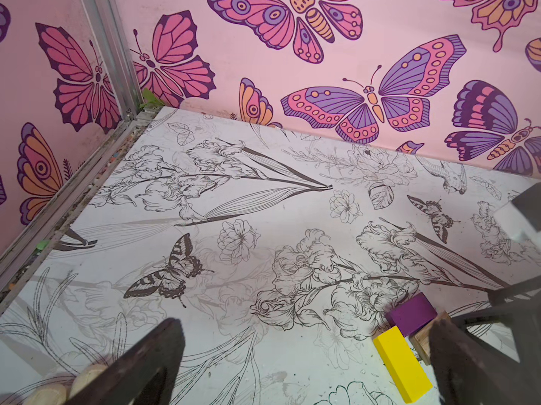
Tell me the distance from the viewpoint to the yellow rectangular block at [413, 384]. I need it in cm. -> ~26.0 cm.
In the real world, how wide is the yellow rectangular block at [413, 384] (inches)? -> ~1.3 in.
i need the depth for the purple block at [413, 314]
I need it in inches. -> ~12.1 in.
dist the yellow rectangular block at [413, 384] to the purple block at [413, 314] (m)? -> ~0.069 m.
